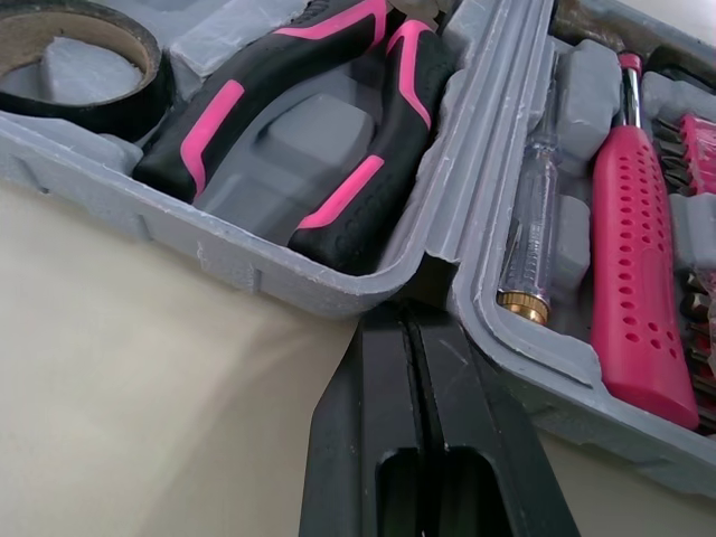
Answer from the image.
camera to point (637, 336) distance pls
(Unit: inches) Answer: 3.6 in.
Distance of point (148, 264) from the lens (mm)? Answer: 95 mm.
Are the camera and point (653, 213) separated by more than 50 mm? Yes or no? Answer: Yes.
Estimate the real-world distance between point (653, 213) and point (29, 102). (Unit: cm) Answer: 14.5 cm.
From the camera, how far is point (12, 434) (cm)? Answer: 7.6 cm.
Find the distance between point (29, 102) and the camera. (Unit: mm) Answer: 83 mm.
